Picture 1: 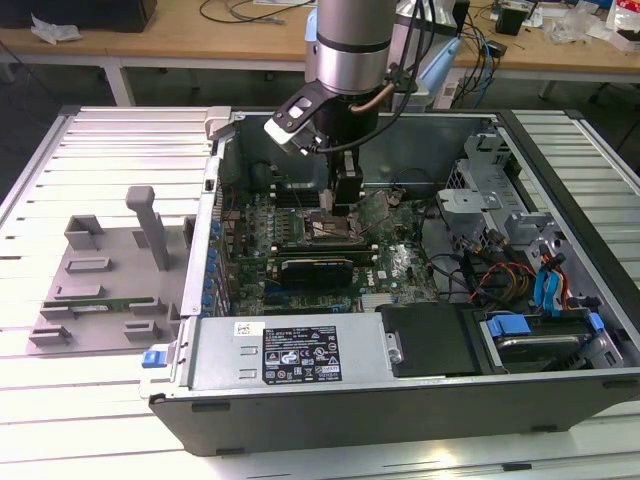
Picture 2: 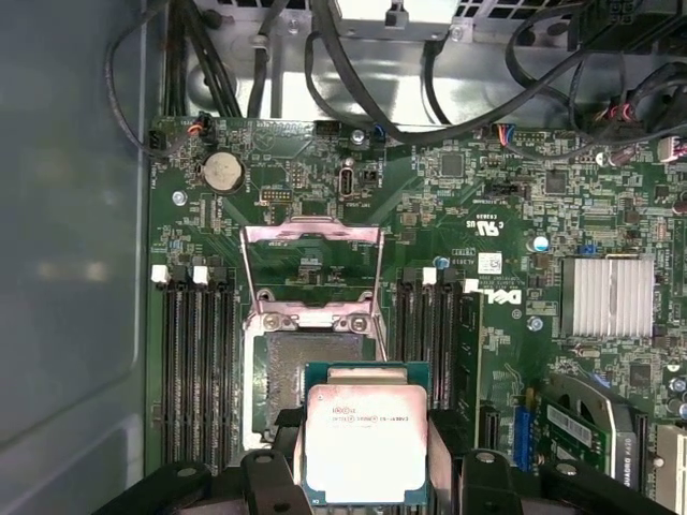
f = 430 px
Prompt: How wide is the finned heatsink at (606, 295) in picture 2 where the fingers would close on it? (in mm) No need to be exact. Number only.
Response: 47

